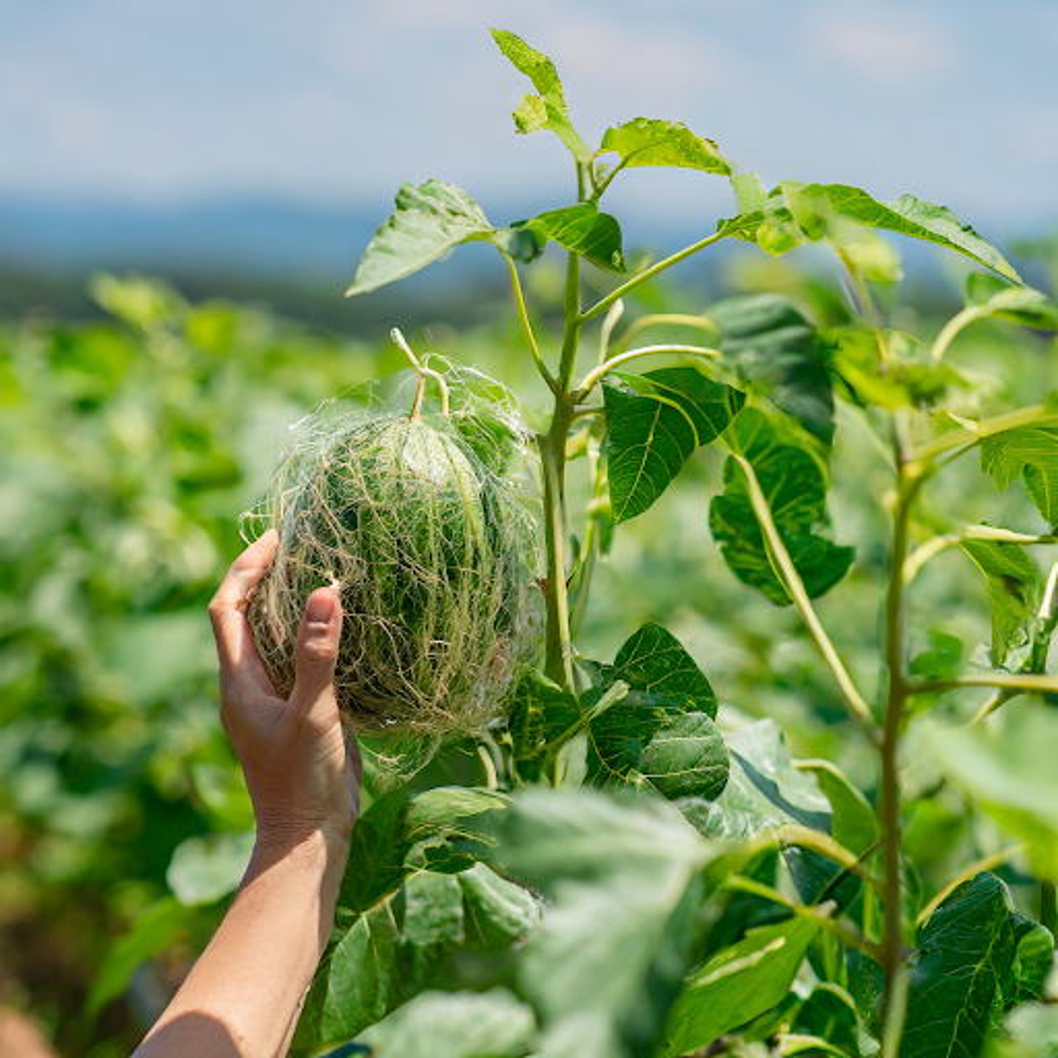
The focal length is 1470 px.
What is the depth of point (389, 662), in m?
0.808
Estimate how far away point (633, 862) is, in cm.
60.4
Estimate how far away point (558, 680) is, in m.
0.814
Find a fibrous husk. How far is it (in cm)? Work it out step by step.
Location: (401, 571)
Endpoints: (344, 418), (463, 732)
Apparent size = sqrt((463 - 344)**2 + (732 - 418)**2) = 336 px
Actual size ~ 18.5 cm
Depth = focal length * actual size / apparent size = 1470 * 18.5 / 336 = 80.9 cm
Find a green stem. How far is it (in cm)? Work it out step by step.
Location: (891, 751)
Endpoints: (885, 1048), (897, 422)
Apparent size = sqrt((897 - 885)**2 + (1048 - 422)**2) = 626 px
Actual size ~ 28.1 cm
Depth = focal length * actual size / apparent size = 1470 * 28.1 / 626 = 66.0 cm
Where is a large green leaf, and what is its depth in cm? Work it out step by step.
Location: (854, 213)
Endpoints: (740, 207), (1013, 269)
Apparent size = sqrt((1013 - 740)**2 + (269 - 207)**2) = 280 px
Actual size ~ 13.3 cm
Depth = focal length * actual size / apparent size = 1470 * 13.3 / 280 = 69.8 cm
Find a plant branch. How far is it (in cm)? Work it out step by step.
Location: (802, 598)
Endpoints: (734, 453), (873, 736)
Apparent size = sqrt((873 - 734)**2 + (736 - 453)**2) = 315 px
Actual size ~ 16.5 cm
Depth = focal length * actual size / apparent size = 1470 * 16.5 / 315 = 77.0 cm
